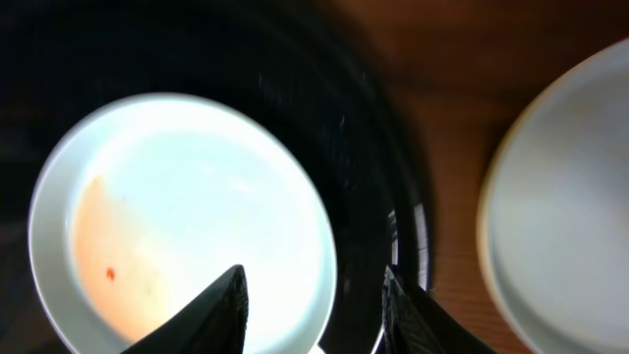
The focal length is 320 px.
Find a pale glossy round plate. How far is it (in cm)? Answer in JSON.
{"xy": [175, 197], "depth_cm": 19.5}
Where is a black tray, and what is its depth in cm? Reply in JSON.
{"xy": [248, 54], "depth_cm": 17.7}
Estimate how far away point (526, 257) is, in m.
0.170
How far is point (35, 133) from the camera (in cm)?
20.2
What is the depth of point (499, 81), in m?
0.166
